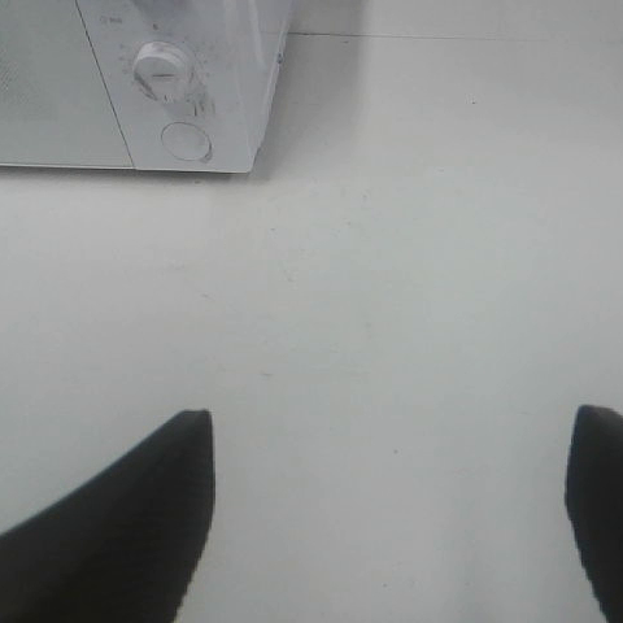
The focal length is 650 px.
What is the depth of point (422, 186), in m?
0.54
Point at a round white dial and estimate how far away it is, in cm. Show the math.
Position in the image: (162, 65)
Endpoints: (164, 42), (164, 101)
Size in pixels = 101 − 42 = 59 px
Actual size ≈ 3.8 cm
Distance from the camera = focal length × actual size ÷ size in pixels = 650 × 3.8 ÷ 59 = 41.9 cm
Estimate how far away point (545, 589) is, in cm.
33.4
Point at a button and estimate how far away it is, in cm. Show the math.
Position in the image: (186, 142)
Endpoints: (162, 141), (209, 141)
Size in pixels = 209 − 162 = 47 px
Actual size ≈ 3.5 cm
Distance from the camera = focal length × actual size ÷ size in pixels = 650 × 3.5 ÷ 47 = 48.4 cm
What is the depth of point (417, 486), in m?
0.37
